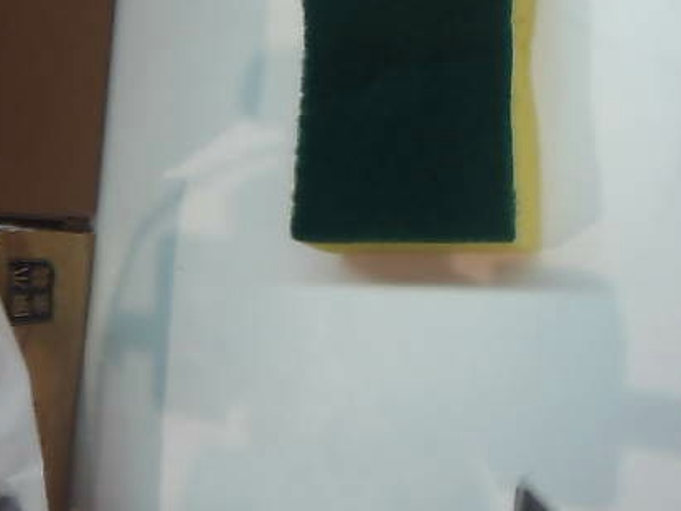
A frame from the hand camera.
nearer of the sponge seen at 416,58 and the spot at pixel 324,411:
the sponge seen at 416,58
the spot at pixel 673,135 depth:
20 centimetres
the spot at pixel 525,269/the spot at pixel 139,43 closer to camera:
the spot at pixel 525,269
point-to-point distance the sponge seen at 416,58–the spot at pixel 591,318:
9 centimetres
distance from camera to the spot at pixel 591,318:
21 centimetres
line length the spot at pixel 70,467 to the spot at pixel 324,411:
12 centimetres
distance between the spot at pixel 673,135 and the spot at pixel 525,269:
6 centimetres
